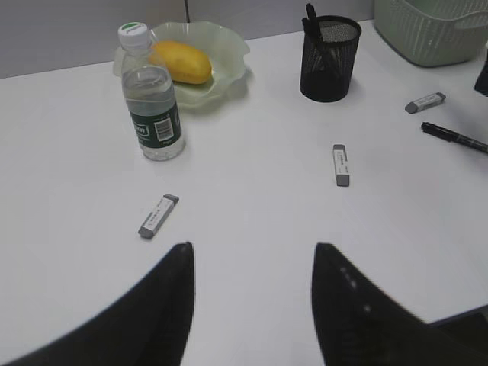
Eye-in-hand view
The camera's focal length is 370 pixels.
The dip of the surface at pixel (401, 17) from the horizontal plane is 84 degrees.
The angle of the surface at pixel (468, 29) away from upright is 6 degrees.
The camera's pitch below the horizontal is 49 degrees.
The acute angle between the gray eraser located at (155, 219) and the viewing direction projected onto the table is 24 degrees.
